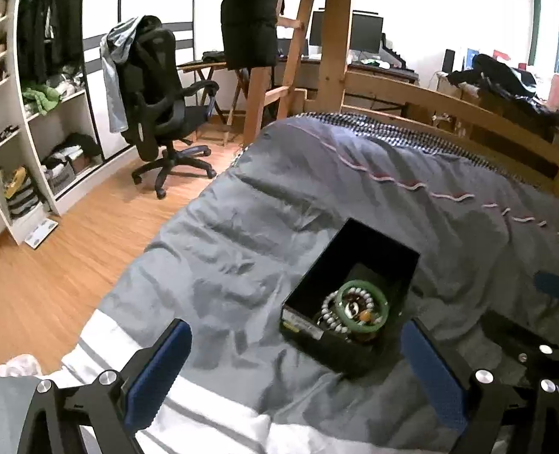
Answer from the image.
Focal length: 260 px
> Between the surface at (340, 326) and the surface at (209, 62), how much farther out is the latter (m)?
1.387
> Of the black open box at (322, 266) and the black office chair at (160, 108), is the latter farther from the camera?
yes
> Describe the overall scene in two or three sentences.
The photo shows a bedroom with a bed covered in grey bedding with white stripes, and an open container of ring-shaped items rests on it. Behind the bed are a wooden frame, a desk area and a wheeled chair with clothing draped over it. Shelves holding clothes and shoes stand on the left, and parts of a gripper show at the bottom edge.
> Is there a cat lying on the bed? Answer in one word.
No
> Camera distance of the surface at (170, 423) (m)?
0.176
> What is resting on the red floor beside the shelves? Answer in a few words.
The floor is light wood-coloured, not red.
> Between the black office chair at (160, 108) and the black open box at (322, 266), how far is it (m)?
1.307
